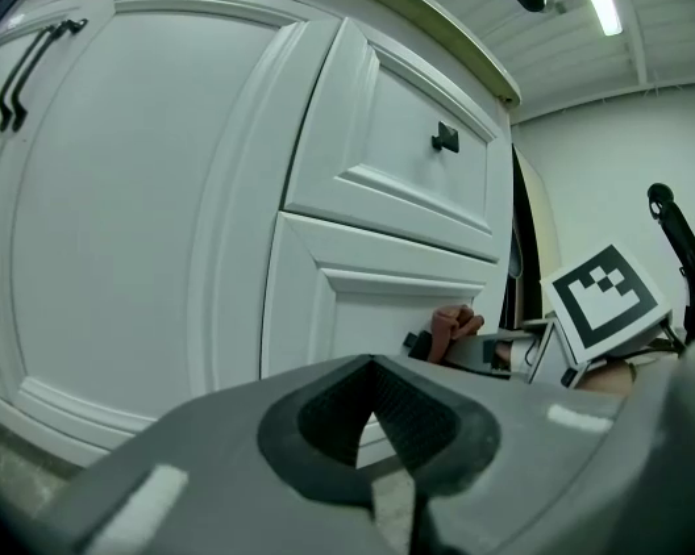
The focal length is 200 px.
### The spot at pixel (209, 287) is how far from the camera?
117 mm

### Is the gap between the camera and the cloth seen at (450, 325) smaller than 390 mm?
Yes

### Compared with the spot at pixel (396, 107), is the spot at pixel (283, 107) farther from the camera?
No

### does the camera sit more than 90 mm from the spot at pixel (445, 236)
Yes

